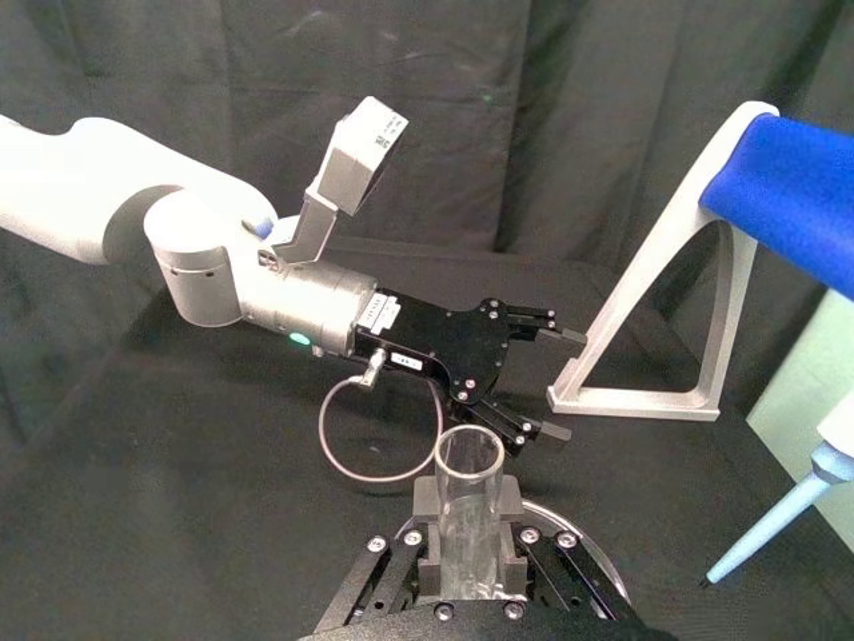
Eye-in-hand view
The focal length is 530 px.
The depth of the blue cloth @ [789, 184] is 32 cm.
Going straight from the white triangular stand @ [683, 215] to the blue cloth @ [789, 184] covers 8 cm.
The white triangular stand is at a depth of 39 cm.
